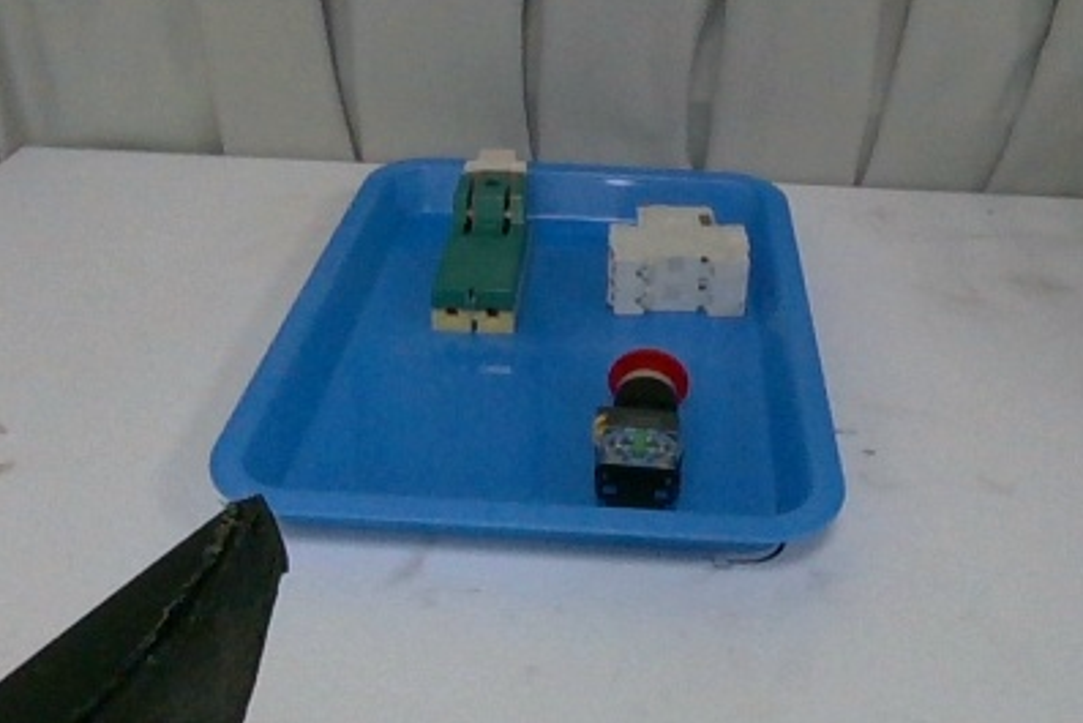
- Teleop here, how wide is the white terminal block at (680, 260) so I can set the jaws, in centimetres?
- 7 centimetres
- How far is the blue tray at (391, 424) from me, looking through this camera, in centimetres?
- 52 centimetres
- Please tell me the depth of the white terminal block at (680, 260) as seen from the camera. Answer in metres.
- 0.59 metres
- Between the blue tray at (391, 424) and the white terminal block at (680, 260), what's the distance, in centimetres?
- 18 centimetres
